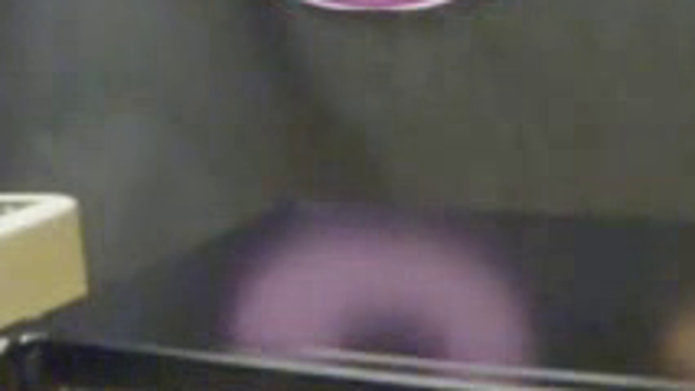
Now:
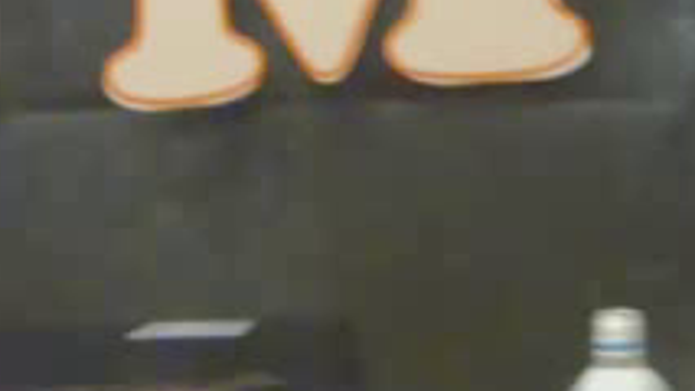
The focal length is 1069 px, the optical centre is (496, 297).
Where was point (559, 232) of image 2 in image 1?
out of view
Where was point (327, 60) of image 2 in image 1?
out of view
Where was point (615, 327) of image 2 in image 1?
out of view
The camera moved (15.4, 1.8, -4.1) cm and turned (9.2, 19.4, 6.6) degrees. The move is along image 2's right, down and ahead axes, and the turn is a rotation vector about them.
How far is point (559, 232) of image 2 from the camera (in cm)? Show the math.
Same point in image 1: out of view, so can't triangulate
Estimated depth ≈ 78.5 cm
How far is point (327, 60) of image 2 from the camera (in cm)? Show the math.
Same point in image 1: out of view, so can't triangulate
Estimated depth ≈ 75.0 cm
